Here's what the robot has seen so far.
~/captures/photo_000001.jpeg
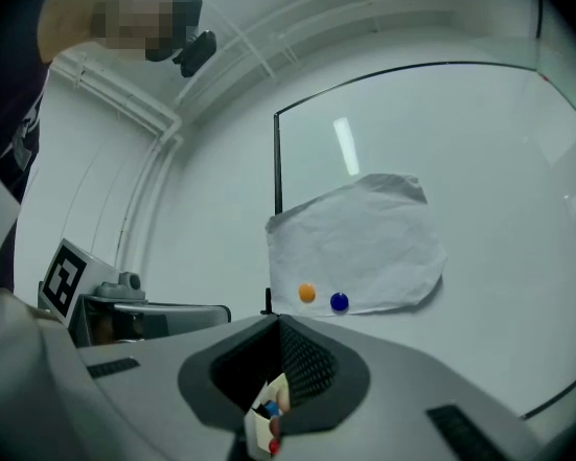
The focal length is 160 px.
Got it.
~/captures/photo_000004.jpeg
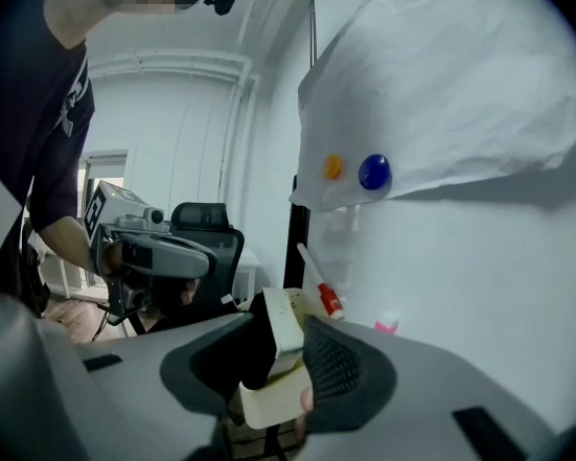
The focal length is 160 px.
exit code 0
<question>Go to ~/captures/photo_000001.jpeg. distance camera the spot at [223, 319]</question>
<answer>13.0 cm.</answer>
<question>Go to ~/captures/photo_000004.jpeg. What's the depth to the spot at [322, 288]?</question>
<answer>16.3 cm.</answer>
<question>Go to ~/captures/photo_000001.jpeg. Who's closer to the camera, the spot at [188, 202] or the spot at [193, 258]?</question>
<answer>The spot at [193, 258].</answer>
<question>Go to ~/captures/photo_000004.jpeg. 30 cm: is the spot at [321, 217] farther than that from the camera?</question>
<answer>No.</answer>
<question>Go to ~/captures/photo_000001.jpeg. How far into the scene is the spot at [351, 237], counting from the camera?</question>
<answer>25.1 cm.</answer>
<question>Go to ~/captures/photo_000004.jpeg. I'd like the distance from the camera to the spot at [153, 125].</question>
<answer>128.3 cm.</answer>
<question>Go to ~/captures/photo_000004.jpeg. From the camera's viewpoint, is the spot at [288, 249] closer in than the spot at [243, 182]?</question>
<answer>Yes.</answer>
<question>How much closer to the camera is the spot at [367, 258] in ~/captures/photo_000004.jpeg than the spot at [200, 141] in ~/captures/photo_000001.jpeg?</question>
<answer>169.3 cm.</answer>
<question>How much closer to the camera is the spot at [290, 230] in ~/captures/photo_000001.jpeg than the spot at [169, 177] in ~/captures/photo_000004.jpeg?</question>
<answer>112.3 cm.</answer>
